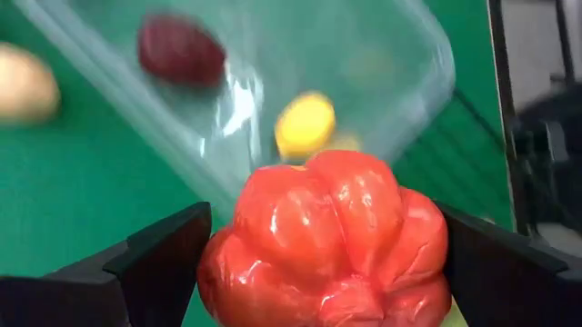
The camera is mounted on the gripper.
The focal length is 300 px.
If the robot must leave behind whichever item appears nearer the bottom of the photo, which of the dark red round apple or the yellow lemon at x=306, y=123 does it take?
the dark red round apple
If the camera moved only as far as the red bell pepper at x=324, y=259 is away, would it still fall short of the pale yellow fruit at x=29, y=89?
yes
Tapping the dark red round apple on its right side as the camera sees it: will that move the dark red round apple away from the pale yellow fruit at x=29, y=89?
no
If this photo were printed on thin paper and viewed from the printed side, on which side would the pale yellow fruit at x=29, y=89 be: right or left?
left
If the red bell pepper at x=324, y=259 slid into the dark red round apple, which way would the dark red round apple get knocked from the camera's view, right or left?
left
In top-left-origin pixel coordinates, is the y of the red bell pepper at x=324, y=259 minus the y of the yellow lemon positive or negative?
positive
